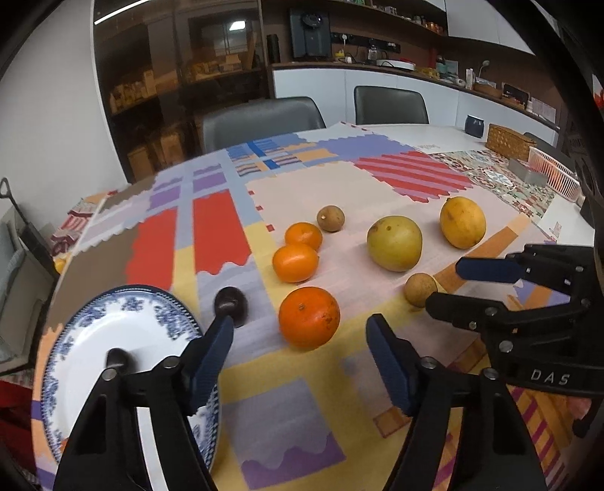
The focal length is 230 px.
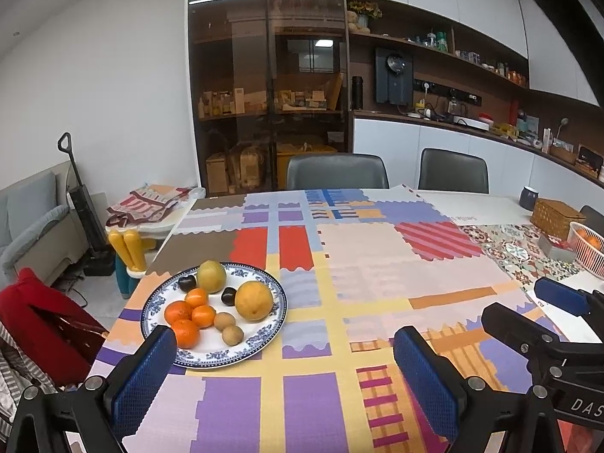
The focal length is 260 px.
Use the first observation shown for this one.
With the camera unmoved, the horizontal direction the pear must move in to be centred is left.
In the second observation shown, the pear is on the left.
